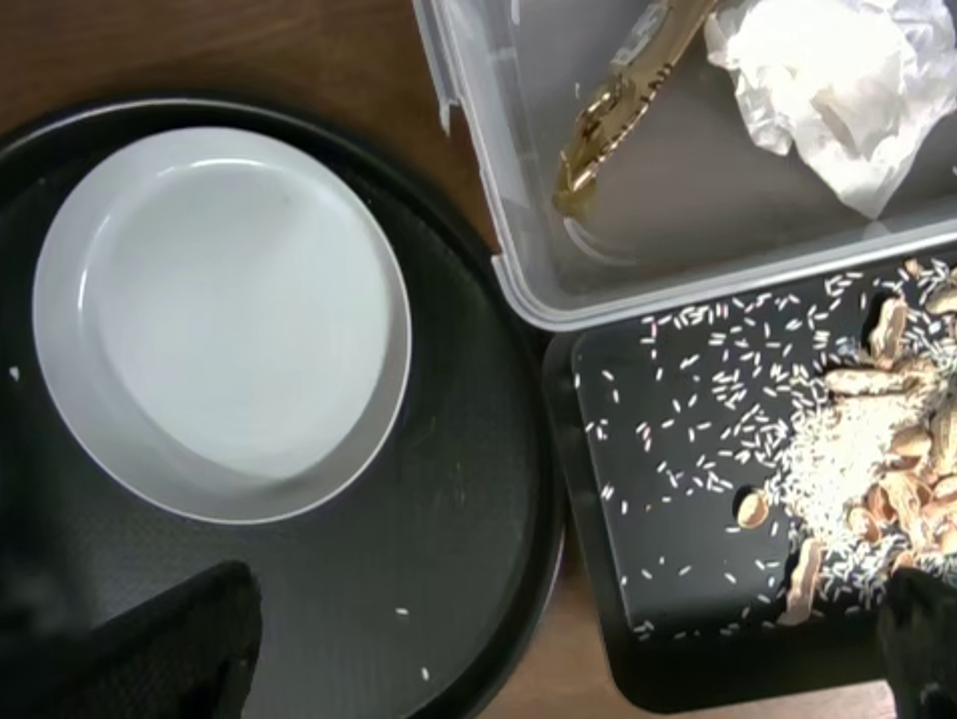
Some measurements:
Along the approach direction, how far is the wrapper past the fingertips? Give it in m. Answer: 0.221
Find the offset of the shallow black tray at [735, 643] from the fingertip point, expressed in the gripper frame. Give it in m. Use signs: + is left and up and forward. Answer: [-0.085, -0.196, 0.168]
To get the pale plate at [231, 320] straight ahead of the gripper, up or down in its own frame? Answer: down
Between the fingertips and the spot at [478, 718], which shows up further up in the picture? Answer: the fingertips
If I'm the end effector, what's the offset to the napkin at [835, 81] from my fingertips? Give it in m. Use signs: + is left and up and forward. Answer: [-0.106, 0.065, 0.209]
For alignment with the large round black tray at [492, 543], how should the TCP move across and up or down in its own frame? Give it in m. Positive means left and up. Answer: [0.039, -0.151]
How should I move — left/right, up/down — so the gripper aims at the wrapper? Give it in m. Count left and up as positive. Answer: [-0.022, 0.057]
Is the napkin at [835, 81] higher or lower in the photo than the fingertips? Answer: higher
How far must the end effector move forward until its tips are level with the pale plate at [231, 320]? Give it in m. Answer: 0.230
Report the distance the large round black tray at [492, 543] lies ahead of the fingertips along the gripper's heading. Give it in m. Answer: 0.190
